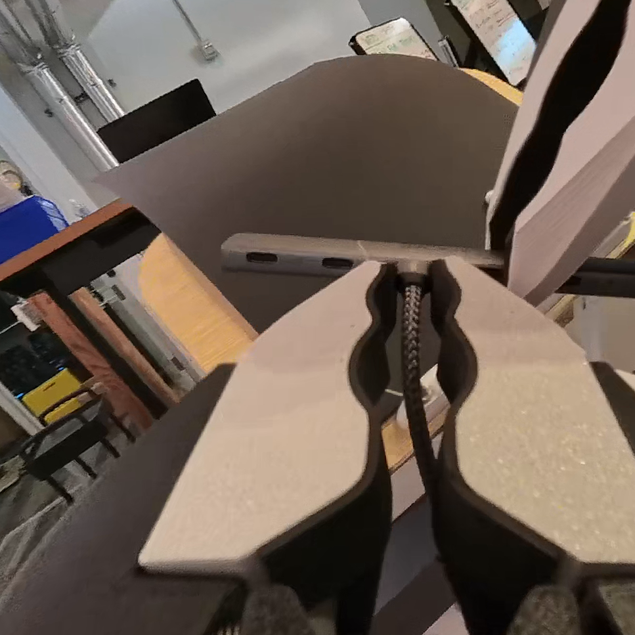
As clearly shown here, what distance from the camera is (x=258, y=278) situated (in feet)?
1.186

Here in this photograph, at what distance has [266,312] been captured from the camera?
34.6cm

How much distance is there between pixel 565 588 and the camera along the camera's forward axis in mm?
57

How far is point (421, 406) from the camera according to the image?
0.387ft

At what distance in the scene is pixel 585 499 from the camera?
0.212 feet

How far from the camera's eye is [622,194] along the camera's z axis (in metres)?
0.111

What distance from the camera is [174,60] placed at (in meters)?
4.276

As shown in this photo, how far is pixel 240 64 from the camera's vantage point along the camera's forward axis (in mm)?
4381

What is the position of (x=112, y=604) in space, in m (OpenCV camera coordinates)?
(-0.022, 0.032, 0.064)

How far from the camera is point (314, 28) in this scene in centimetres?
447.2
